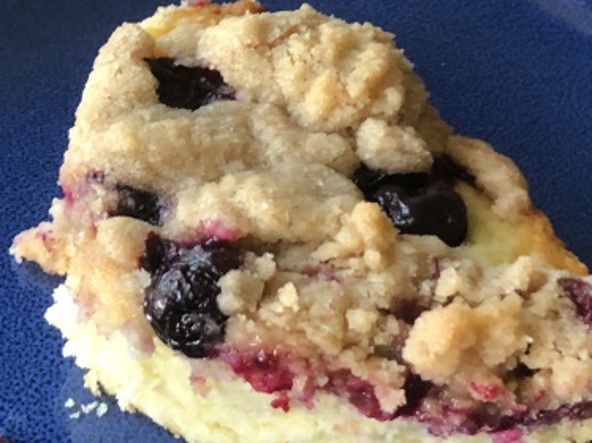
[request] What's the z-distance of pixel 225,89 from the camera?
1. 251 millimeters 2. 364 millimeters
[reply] 2. 364 millimeters
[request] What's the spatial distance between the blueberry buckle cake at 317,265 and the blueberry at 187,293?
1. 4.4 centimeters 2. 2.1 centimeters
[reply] 2. 2.1 centimeters
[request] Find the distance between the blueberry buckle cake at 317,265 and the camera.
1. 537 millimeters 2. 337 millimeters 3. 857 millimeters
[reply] 2. 337 millimeters
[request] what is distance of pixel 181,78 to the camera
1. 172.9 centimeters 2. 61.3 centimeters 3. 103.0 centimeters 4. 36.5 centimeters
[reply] 4. 36.5 centimeters
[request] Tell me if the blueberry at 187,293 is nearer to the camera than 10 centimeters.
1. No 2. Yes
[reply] 1. No
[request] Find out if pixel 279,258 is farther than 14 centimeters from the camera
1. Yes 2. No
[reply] 1. Yes
